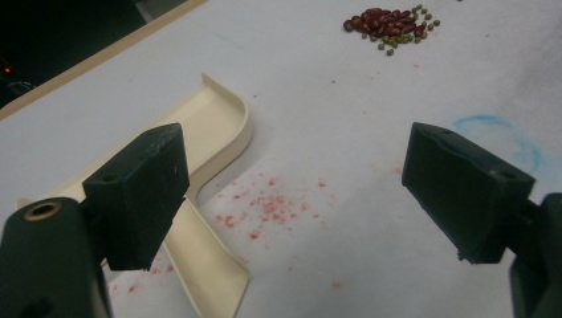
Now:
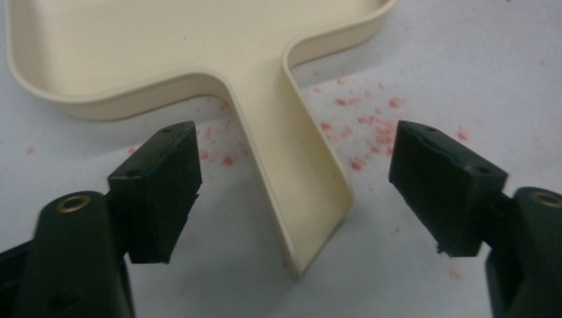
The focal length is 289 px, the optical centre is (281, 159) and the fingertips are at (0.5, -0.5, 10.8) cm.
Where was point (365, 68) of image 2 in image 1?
[249, 167]
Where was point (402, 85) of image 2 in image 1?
[275, 168]
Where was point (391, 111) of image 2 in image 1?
[271, 189]
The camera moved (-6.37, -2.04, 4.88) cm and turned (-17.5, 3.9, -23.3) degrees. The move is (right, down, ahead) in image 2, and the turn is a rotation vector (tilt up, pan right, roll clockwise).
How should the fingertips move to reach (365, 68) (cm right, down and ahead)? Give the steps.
Match in image 1: (249, 167)
Lens distortion: small
Corrected for the turn = (249, 167) rotated by (17.5, -3.9, 23.3) degrees = (245, 60)
Disparity in x = 245 − 365 = -120 px
Pixels from centre = 245 − 281 = -36 px
Depth = (focal length × move right − pixels from centre × move ahead) / disparity = (289 × (-6.37) − (-36) × 4.88) / (-120) = (-1840.93 − (-175.68)) / (-120) = -1665.25 / (-120) = 13.9 cm
Right of the camera = (x − centre x) × depth / focal length = (365 − 281) × 13.9 / 289 = 4.0 cm
Down from the camera = (y − centre y) × depth / focal length = (68 − 159) × 13.9 / 289 = -4.4 cm
From the fingertips = (right, down, depth) − fingertips = (4.0, -4.4, 13.9) − (0.5, -0.5, 10.8) = (3.5, -3.9, 3.1) cm
Between the fingers? no
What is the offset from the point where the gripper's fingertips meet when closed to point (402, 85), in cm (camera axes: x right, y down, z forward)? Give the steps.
Match in image 1: (275, 168)
Lens distortion: small
Corrected for the turn = (275, 168) rotated by (17.5, -3.9, 23.3) degrees = (270, 73)
Disparity in x = 270 − 402 = -132 px
Pixels from centre = 270 − 281 = -11 px
Depth = (focal length × move right − pixels from centre × move ahead) / disparity = (289 × (-6.37) − (-11) × 4.88) / (-132) = (-1840.93 − (-53.68)) / (-132) = -1787.25 / (-132) = 13.5 cm
Right of the camera = (x − centre x) × depth / focal length = (402 − 281) × 13.5 / 289 = 5.7 cm
Down from the camera = (y − centre y) × depth / focal length = (85 − 159) × 13.5 / 289 = -3.5 cm
From the fingertips = (right, down, depth) − fingertips = (5.7, -3.5, 13.5) − (0.5, -0.5, 10.8) = (5.2, -3.0, 2.7) cm
Between the fingers? no
